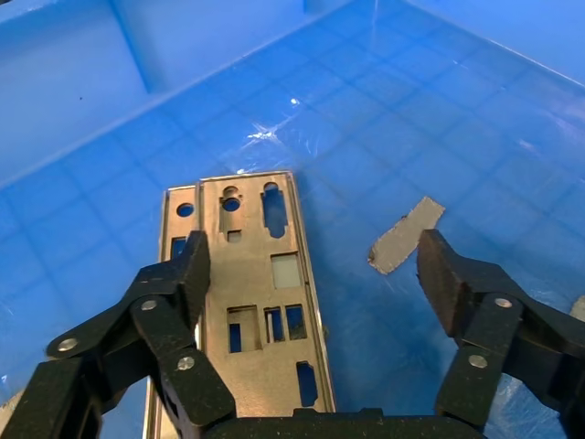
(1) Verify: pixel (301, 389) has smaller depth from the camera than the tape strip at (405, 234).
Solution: yes
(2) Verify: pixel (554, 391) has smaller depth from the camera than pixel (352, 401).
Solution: yes
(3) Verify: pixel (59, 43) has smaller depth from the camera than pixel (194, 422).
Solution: no
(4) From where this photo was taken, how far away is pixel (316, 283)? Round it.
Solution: 7 inches
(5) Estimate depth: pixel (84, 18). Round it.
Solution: 7 inches
